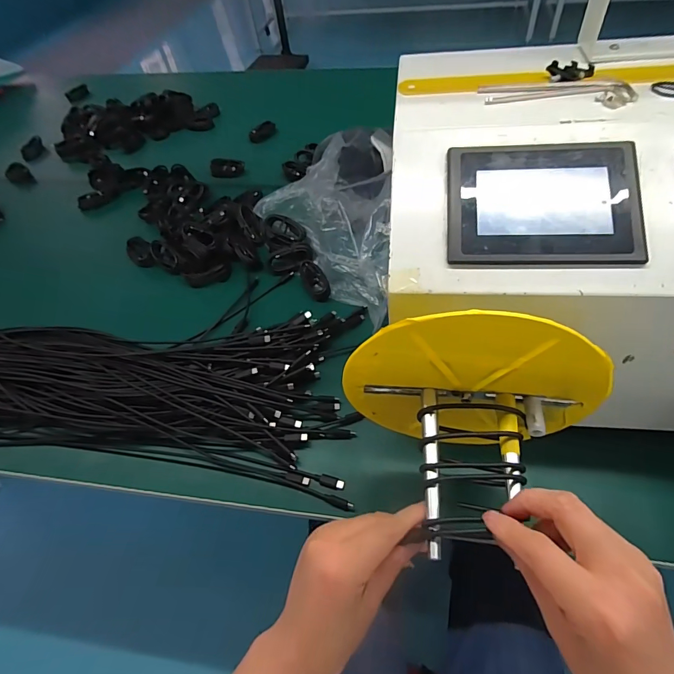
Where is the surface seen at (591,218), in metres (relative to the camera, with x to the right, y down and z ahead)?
(0.188, -0.087, 0.274)

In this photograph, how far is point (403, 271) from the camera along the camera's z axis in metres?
0.296

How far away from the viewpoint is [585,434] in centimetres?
51.0

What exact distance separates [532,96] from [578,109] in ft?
0.135

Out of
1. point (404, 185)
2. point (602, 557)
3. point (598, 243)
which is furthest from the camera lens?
point (404, 185)

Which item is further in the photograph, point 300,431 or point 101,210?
point 101,210

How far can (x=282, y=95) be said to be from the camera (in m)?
1.115

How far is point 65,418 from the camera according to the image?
478 mm

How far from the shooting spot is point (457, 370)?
28.6 cm

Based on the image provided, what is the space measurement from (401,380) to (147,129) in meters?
0.966

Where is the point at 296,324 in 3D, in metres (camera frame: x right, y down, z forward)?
(-0.052, -0.018, 0.530)

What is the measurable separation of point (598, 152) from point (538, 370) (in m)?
0.174

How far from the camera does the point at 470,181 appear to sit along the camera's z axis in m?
0.295

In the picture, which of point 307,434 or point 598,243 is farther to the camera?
point 307,434

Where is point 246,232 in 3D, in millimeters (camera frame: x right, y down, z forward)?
(-154, -182, 682)

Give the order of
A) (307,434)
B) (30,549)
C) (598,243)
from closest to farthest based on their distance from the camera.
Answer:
(598,243) → (307,434) → (30,549)

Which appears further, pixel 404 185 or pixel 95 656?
pixel 95 656

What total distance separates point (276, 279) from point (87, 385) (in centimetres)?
29.1

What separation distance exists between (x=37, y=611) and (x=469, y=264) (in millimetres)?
1640

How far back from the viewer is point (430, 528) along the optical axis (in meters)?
0.254

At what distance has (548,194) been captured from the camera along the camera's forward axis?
28.2 cm

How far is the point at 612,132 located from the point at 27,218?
39.84 inches

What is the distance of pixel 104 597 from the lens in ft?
4.391
